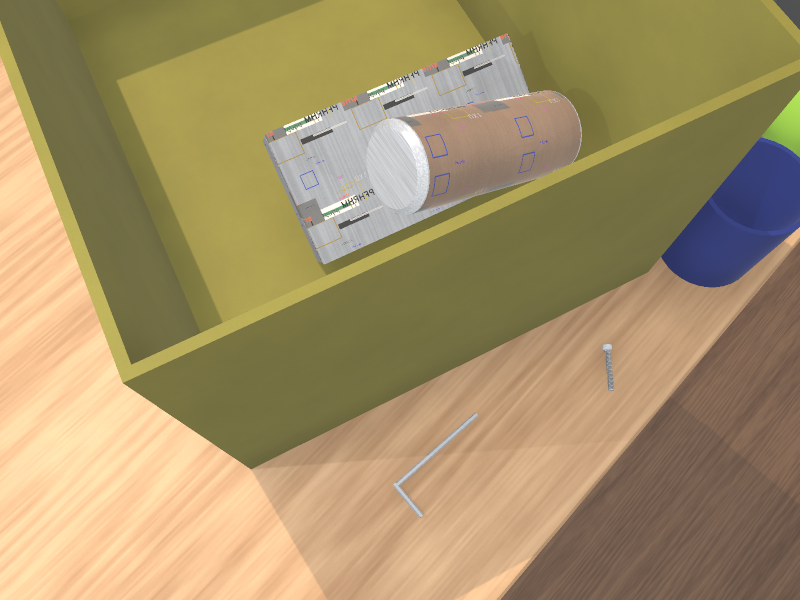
- farther from camera: the can or the bolt?
= bolt
- Jaw opening for the can (centimeters)? No need to be exact.
= 5
- Report the point-to-point distance between the bolt at (x=608, y=365) and the can at (x=470, y=149). Answer in centimeters. No need to be exact.
= 18
